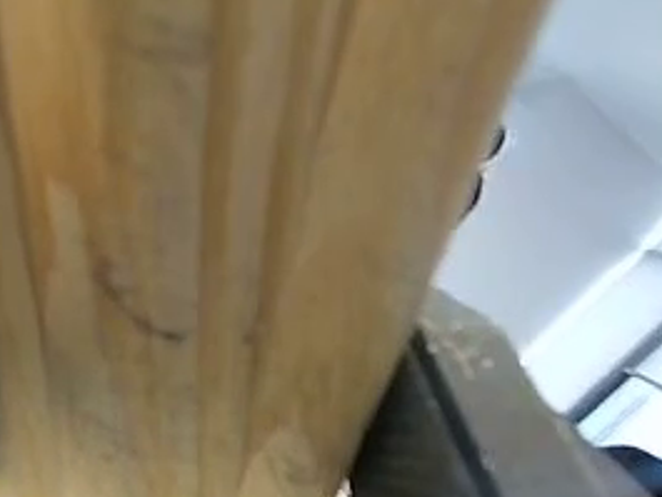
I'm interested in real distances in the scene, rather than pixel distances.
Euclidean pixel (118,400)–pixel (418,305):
2.8 cm
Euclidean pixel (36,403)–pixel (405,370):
3.5 cm
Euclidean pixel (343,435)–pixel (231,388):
1.4 cm
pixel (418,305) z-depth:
6.6 cm
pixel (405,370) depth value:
7.1 cm
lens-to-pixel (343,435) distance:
7.5 cm
